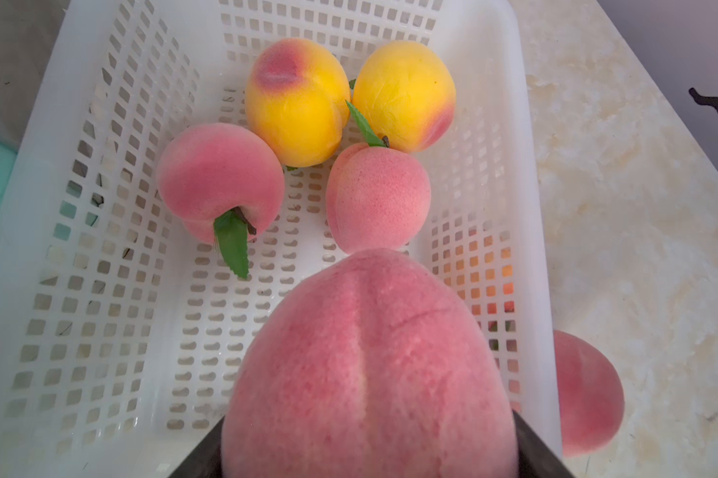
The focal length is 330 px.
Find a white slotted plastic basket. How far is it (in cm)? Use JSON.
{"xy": [113, 319], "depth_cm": 18.1}
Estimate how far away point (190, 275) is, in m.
0.234
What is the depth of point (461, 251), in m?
0.247
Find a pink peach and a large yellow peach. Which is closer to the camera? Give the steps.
Pink peach: pixel (370, 449), depth: about 6.0 cm
Large yellow peach: pixel (298, 83), depth: about 21.1 cm
Depths: 6.0 < 21.1
Closer: pink peach
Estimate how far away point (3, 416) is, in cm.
12.8
